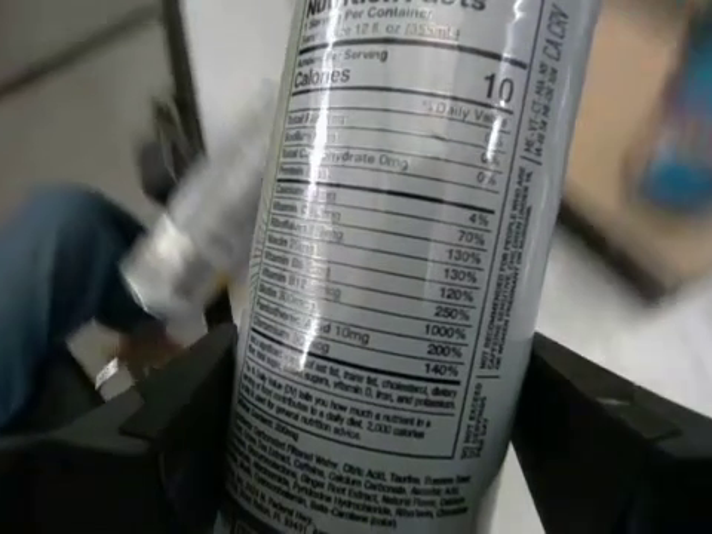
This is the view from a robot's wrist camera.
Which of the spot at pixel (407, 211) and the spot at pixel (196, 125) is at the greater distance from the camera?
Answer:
the spot at pixel (196, 125)
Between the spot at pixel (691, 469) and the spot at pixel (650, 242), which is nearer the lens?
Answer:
the spot at pixel (691, 469)
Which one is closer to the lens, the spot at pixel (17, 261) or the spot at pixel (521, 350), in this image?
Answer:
the spot at pixel (521, 350)
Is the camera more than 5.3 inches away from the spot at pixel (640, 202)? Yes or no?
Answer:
yes
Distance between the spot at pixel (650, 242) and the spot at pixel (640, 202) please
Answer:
0.8 inches
